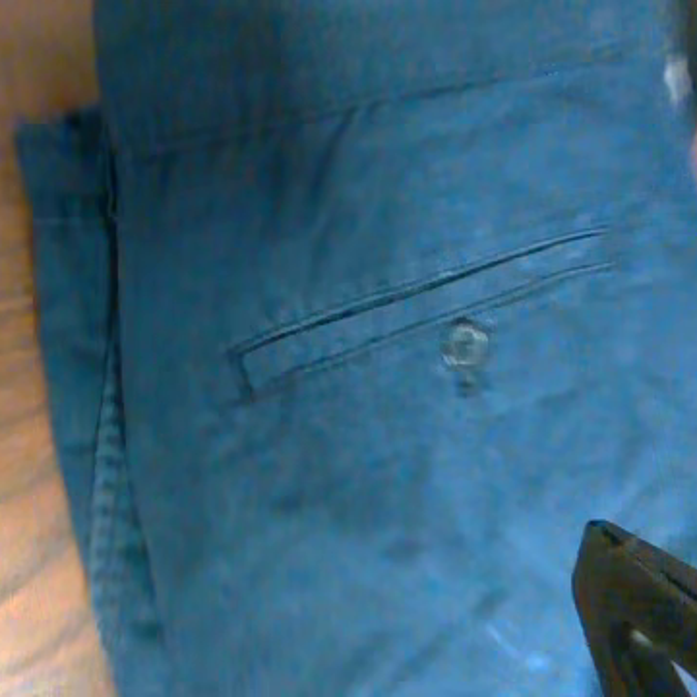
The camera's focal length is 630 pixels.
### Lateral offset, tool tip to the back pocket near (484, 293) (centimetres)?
6.9 cm right, roughly.

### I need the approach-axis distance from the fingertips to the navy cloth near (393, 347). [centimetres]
10.6 cm ahead.

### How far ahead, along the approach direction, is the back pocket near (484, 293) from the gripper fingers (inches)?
5.0 in forward.

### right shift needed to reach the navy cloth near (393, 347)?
yes

